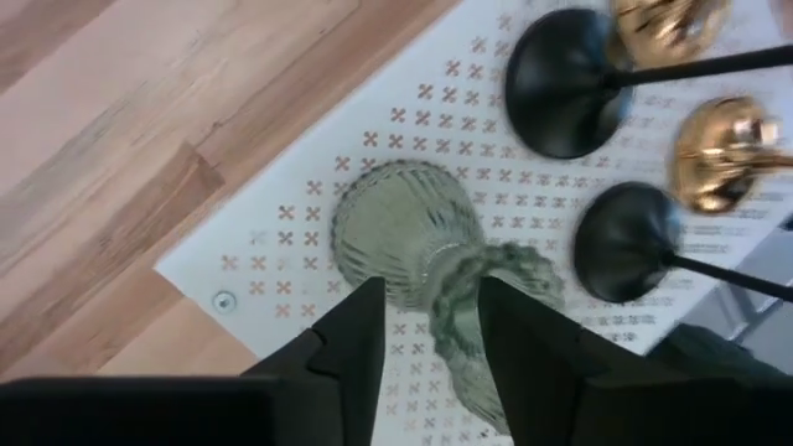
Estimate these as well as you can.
Question: If this picture were projected onto a screen, which side would the black stemmed holder at 571,78 be on for the audience in front: left or right?
Answer: Right

Question: Which word, right or left, makes 'the stem at 770,57 is not to the ___ of the gripper' true from the camera's view?
Answer: Left

